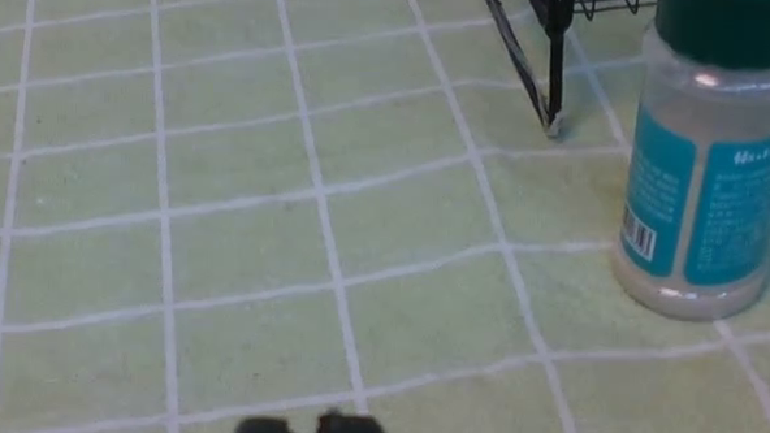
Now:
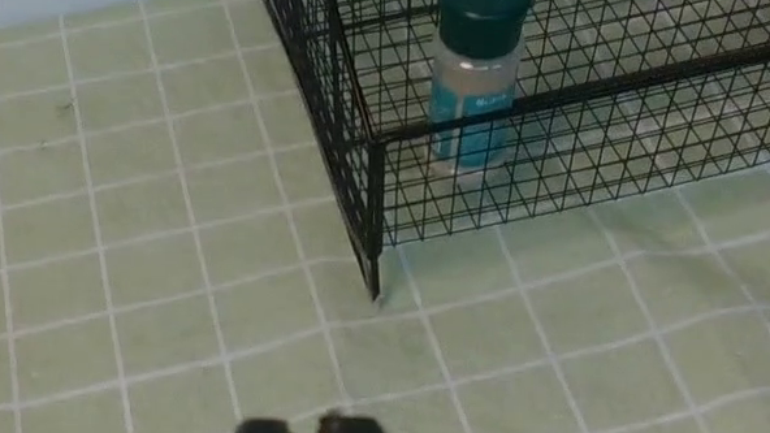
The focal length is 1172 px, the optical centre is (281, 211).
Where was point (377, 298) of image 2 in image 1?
[554, 129]
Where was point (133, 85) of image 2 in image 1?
out of view
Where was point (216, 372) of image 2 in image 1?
[305, 207]
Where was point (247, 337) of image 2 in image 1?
[355, 167]
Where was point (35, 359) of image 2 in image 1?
[45, 182]
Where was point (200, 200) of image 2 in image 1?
[302, 20]
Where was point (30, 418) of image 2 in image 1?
[23, 248]
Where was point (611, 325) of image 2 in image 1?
out of view
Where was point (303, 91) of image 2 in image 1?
out of view
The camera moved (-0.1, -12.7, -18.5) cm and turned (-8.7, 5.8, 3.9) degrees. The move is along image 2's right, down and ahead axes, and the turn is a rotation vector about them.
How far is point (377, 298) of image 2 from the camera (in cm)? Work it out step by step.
Match in image 1: (554, 129)
Lens distortion: small
Without the rotation = (554, 129) rotated by (8.7, -5.8, -3.9) degrees = (424, -65)
Parallax in y = -65 - 298 = -363 px
Pixels from centre = -65 - 211 = -276 px
Depth = (focal length * move down - pixels from centre * move ahead) / parallax = (1172 * (-12.7) - (-276) * (-18.5)) / (-363) = (-14884.4 - 5106) / (-363) = -19990.4 / (-363) = 55.1 cm
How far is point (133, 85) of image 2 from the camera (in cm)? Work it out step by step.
Match in image 1: out of view, so can't triangulate
Estimated depth ~ 65.1 cm
